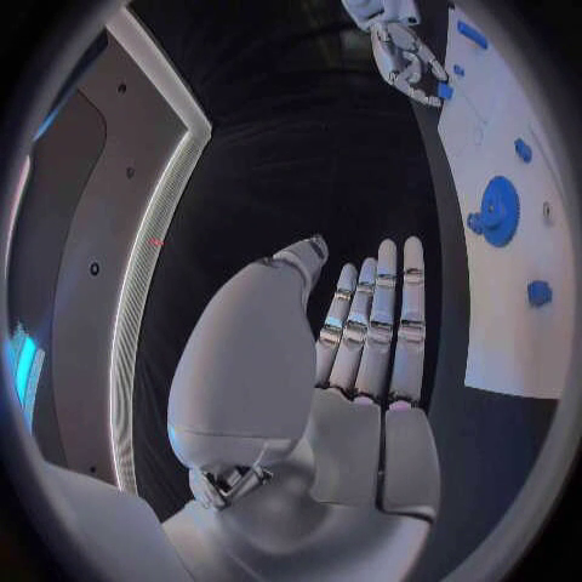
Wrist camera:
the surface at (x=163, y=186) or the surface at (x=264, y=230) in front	The surface at (x=264, y=230)
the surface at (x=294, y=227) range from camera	45.7 cm
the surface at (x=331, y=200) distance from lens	45.2 cm
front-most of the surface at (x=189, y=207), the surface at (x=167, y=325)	The surface at (x=167, y=325)
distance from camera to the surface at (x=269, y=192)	54.0 cm
